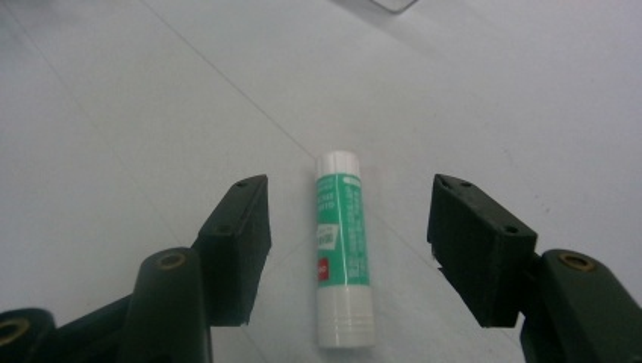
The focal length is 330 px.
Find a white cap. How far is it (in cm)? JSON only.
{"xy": [338, 162], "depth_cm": 17.5}
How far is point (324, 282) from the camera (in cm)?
15.2
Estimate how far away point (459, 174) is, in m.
0.194
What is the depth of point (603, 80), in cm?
21.8
